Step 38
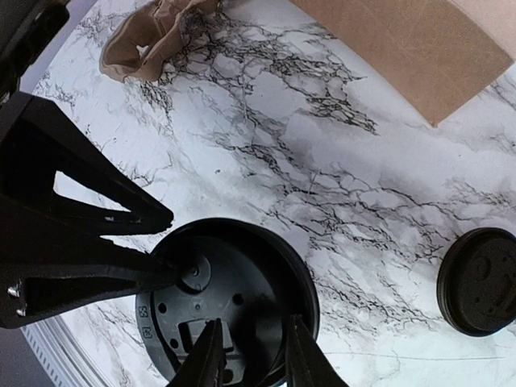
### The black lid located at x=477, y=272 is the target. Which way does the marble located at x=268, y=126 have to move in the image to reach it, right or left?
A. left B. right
B

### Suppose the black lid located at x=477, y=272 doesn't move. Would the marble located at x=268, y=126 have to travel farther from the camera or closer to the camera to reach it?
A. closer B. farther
A

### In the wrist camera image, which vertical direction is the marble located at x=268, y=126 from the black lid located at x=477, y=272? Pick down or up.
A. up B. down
A

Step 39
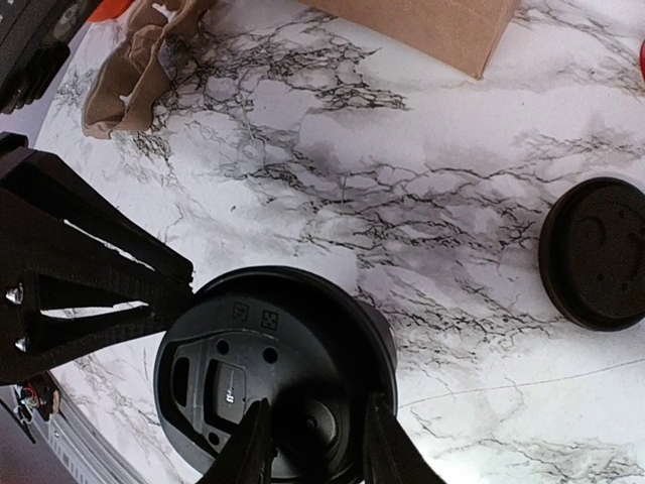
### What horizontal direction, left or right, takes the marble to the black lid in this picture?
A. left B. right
B

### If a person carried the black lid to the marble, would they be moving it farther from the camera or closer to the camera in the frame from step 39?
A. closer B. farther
B

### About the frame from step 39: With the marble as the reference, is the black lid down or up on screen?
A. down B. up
A

